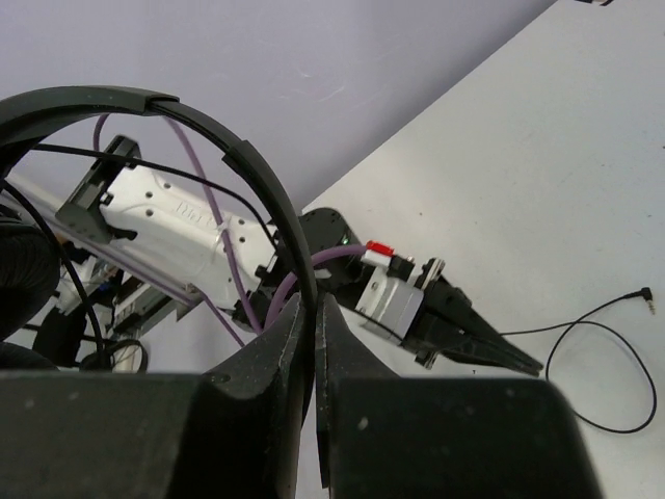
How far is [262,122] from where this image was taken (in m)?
0.813

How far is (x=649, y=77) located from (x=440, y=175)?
0.313m

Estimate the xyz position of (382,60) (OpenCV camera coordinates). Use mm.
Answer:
(99, -383, 796)

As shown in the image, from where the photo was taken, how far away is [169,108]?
0.368 feet

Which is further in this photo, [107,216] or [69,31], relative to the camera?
[69,31]

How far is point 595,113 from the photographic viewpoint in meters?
0.580

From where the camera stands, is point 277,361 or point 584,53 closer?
point 277,361

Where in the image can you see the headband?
[209,119]

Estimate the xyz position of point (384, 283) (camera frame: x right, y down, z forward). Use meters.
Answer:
(0.038, 0.020, 0.295)

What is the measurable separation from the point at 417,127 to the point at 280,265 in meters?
0.534

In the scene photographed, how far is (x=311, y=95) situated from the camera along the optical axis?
2.638 feet

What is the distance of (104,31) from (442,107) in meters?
0.613

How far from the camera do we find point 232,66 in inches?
28.90

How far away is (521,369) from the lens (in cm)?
34.4

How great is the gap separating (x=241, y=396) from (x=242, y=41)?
2.601ft

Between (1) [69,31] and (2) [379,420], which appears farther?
(1) [69,31]

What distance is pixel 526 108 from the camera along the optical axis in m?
0.669

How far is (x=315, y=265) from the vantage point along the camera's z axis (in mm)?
345
